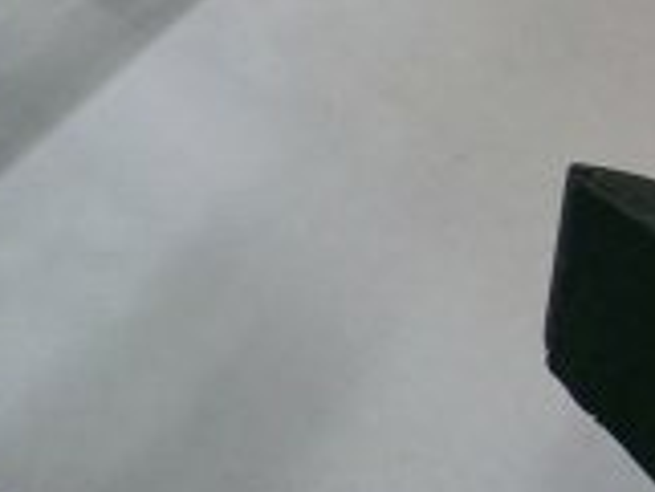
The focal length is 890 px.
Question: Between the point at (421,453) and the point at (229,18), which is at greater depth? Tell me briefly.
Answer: That would be the point at (229,18).

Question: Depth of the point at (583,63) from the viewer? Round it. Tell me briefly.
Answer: Maybe 9 inches.

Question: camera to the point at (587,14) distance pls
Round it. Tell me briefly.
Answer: Roughly 10 inches.

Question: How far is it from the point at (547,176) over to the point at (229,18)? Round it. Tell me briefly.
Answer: I get 3 inches.

